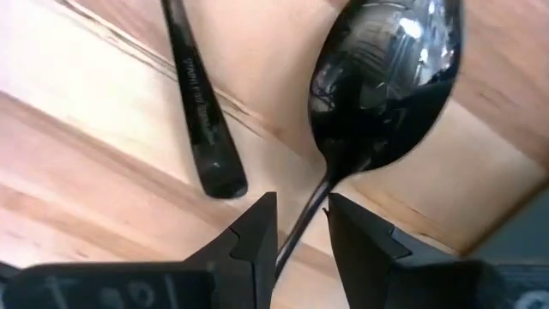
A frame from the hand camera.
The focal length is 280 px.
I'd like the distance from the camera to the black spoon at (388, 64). about 0.081 m
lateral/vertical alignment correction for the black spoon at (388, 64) right 0.021 m / up 0.052 m
